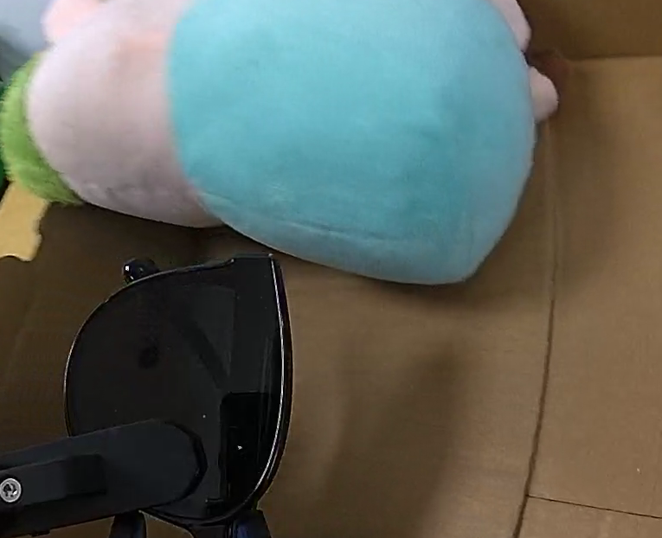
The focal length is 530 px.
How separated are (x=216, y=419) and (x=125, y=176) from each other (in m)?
0.091

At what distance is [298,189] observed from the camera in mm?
137

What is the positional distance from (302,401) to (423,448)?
0.050 m

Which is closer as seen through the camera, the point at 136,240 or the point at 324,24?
the point at 324,24

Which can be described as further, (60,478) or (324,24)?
(324,24)

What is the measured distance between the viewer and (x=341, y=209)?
0.450 feet

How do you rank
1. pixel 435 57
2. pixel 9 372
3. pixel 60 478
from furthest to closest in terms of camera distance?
pixel 9 372 > pixel 435 57 > pixel 60 478

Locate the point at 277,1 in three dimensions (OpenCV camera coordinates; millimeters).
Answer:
(-9, -71, 127)

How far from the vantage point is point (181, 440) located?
0.105 metres

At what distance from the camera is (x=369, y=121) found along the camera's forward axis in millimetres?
121

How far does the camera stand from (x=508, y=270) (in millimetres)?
169

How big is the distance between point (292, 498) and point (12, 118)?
0.172 metres

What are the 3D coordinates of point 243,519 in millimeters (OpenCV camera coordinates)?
(-17, 53, 103)

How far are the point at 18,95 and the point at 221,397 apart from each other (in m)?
0.141

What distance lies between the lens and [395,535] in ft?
0.468

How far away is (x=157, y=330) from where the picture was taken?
0.125 m

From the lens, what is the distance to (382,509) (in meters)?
0.149

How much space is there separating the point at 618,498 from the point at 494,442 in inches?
1.64

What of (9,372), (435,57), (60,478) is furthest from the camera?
(9,372)

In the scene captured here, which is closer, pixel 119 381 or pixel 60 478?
pixel 60 478

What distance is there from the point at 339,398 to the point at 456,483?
0.052m

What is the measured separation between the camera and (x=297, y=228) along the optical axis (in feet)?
0.489

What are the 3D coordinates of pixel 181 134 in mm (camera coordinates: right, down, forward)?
(-39, -39, 141)
